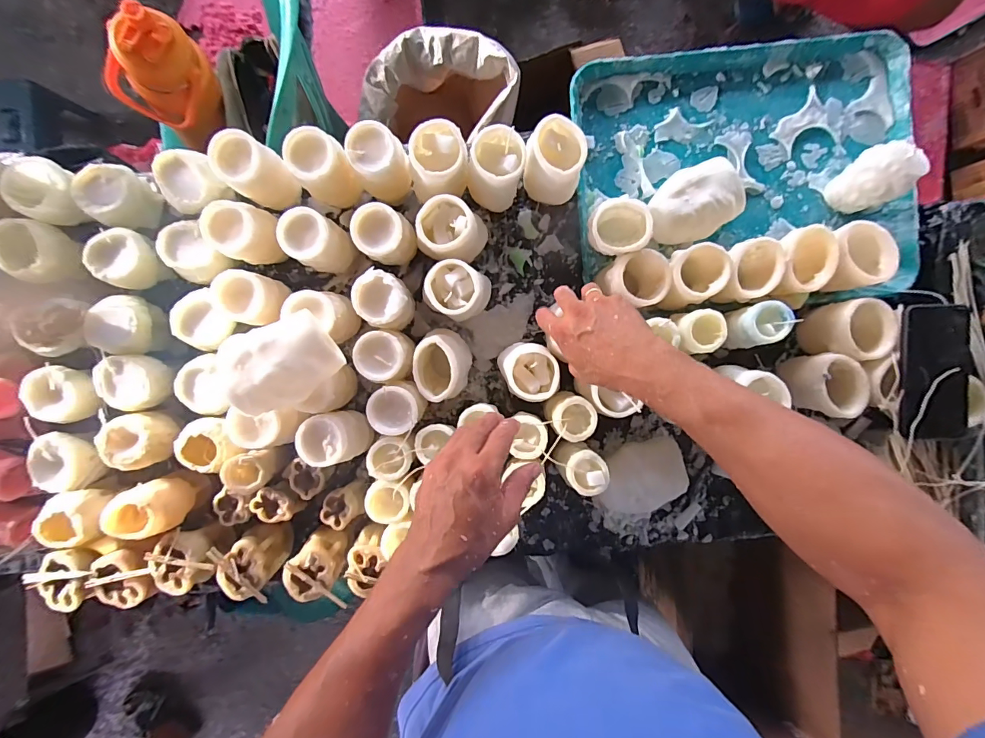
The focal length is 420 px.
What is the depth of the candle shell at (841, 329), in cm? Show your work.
Opposite edges: (796, 329), (899, 329)
Real size: about 13.4 cm
Apparent size = 899 - 796 = 103 px
Distance from the camera = focal length * real size / apparent size = 420 * 13.4 / 103 = 54.6 cm
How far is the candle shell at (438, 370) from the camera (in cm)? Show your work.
Opposite edges: (441, 328), (441, 402)
Real size: about 9.3 cm
Apparent size = 402 - 328 = 74 px
Distance from the camera = focal length * real size / apparent size = 420 * 9.3 / 74 = 52.8 cm
